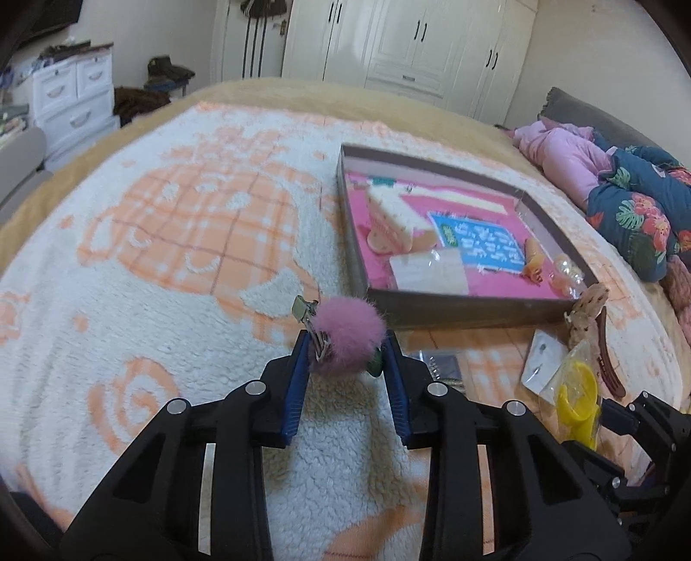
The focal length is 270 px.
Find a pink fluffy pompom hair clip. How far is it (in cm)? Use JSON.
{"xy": [346, 330], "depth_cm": 9.7}
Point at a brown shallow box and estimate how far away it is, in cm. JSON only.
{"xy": [406, 310], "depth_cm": 15.1}
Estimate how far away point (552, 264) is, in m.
0.273
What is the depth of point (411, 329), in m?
0.167
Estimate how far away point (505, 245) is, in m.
0.266
